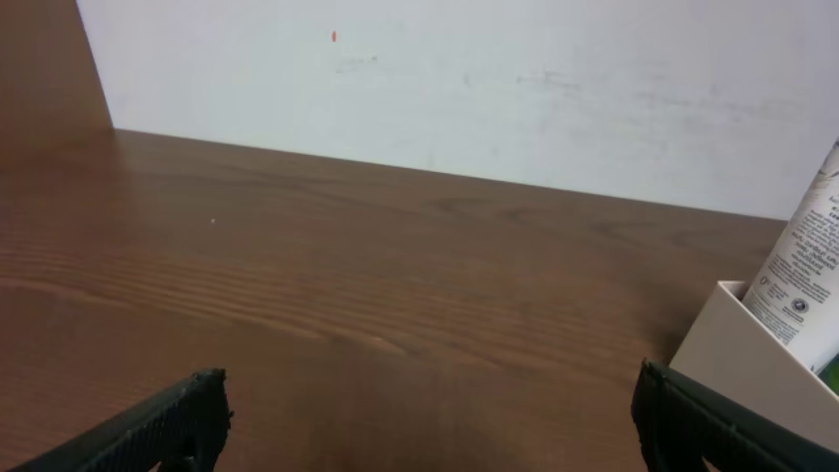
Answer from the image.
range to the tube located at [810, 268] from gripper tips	25 centimeters.
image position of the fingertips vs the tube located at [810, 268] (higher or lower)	Lower.
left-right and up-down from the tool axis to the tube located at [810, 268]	Right 21 centimeters and down 4 centimeters.
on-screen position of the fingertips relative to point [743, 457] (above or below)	Above.
